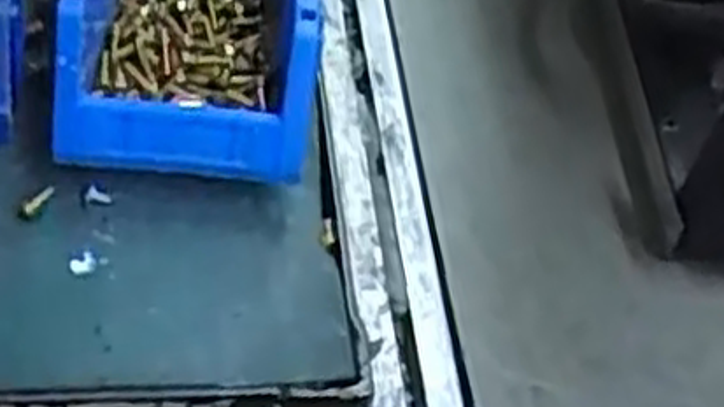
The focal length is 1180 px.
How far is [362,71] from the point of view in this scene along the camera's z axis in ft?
2.039

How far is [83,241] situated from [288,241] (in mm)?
88

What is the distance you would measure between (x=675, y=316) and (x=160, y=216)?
23.6 cm

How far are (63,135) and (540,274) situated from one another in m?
0.225

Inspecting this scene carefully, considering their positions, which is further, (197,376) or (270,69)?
(270,69)

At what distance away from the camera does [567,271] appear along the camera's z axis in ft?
1.810

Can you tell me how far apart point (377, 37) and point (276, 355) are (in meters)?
0.226

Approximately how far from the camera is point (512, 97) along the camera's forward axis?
0.643m

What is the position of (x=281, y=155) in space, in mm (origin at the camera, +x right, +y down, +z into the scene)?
(-35, -21, 504)

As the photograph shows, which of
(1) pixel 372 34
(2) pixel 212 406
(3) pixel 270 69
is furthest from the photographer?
(1) pixel 372 34

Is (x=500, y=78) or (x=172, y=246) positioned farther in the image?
(x=500, y=78)

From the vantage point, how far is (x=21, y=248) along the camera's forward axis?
0.497 metres

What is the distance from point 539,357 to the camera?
517mm

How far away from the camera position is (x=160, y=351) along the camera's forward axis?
1.558 ft

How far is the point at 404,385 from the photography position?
51.1 cm

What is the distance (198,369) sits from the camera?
1.554 ft

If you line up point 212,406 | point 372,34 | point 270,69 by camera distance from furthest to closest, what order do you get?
point 372,34, point 270,69, point 212,406

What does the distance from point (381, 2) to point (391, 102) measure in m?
0.100

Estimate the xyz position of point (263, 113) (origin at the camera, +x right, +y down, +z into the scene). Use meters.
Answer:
(-0.042, -0.038, 0.496)

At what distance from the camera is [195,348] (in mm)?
483

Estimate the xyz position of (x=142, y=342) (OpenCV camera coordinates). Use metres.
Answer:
(-0.089, 0.056, 0.474)

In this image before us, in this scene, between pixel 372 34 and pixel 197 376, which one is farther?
pixel 372 34

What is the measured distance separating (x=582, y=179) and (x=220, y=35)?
0.635 ft
